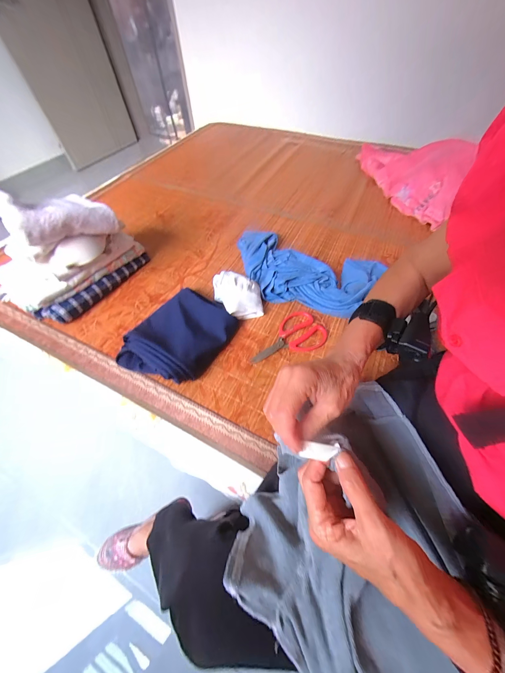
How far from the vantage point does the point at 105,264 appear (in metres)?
0.60

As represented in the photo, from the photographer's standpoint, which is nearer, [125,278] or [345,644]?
[345,644]

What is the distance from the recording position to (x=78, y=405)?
105.0 cm

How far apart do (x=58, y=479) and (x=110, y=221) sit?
1074 mm

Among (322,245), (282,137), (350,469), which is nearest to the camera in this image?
(350,469)

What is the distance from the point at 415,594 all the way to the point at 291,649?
0.14 m

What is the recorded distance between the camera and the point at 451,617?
6.18 inches

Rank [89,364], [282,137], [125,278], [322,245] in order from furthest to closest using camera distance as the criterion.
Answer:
1. [282,137]
2. [322,245]
3. [125,278]
4. [89,364]

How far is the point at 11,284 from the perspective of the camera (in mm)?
539

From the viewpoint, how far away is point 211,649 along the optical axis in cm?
23.0

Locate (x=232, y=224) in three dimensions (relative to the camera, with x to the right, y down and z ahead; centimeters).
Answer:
(-6.8, -38.8, 80.0)

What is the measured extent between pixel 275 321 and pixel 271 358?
0.327 ft

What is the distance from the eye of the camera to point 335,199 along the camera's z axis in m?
0.86

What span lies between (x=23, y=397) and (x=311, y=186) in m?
1.46

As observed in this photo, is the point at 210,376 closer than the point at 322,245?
Yes

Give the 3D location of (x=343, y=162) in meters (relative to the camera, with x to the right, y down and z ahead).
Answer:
(0.400, -0.761, 1.013)

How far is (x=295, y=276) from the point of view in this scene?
600mm

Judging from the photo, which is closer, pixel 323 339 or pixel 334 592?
pixel 334 592

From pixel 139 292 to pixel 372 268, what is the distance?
640 millimetres

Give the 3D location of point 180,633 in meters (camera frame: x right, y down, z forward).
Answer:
(-0.075, 0.309, 0.241)

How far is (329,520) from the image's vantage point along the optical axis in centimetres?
19.3

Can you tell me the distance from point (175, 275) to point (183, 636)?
0.66 m

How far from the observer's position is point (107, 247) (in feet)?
1.91
